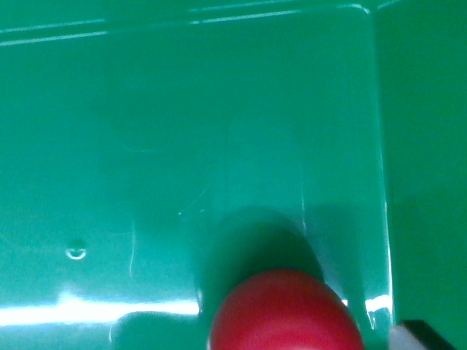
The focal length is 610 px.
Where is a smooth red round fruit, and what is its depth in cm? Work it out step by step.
Pixel: (282, 309)
Edge pixels: (218, 309), (346, 309)
Size in pixels = 346 - 218 = 128 px
Physical size ≈ 6.2 cm
Distance from the camera = focal length * physical size / size in pixels = 610 * 6.2 / 128 = 29.5 cm
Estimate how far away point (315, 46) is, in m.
0.32
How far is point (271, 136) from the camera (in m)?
0.33
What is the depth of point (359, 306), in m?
0.35
